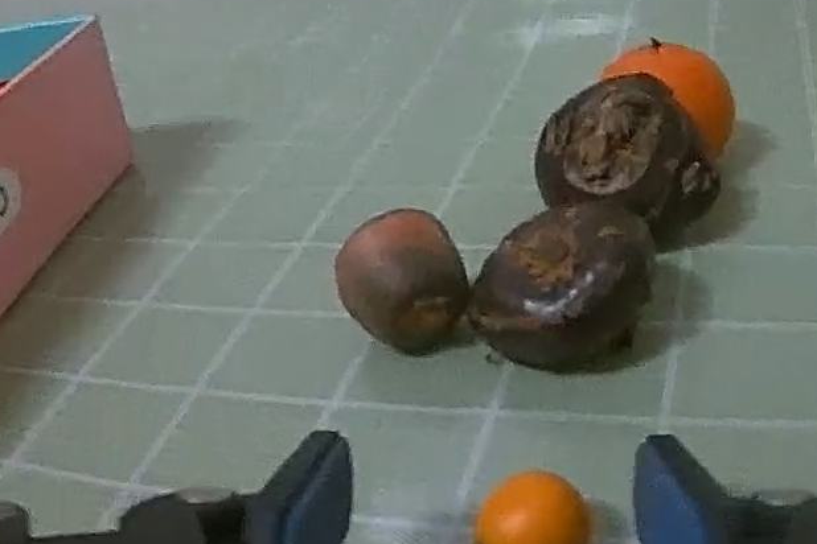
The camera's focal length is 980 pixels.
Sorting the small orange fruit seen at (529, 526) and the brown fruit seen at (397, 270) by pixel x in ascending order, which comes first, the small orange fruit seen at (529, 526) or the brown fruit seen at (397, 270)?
the brown fruit

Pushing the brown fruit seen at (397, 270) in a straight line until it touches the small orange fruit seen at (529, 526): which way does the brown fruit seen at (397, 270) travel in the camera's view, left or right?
right

